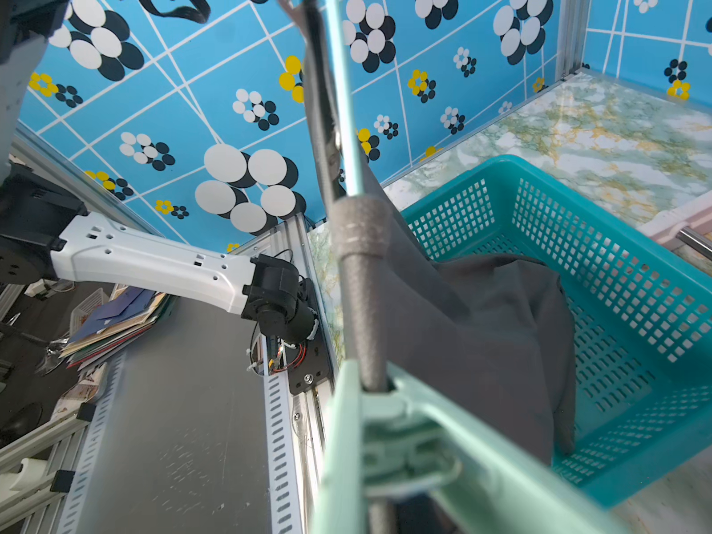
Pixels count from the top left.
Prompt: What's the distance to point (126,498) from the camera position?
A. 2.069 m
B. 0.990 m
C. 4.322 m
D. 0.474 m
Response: D.

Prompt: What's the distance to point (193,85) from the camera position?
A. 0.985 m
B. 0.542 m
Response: B.

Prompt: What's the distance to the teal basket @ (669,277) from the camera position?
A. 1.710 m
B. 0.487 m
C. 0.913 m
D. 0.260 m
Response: D.

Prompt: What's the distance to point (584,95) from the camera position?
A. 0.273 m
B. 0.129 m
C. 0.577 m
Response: C.

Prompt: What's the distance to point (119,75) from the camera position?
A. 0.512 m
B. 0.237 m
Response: A.

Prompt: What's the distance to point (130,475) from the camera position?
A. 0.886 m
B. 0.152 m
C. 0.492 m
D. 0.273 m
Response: C.

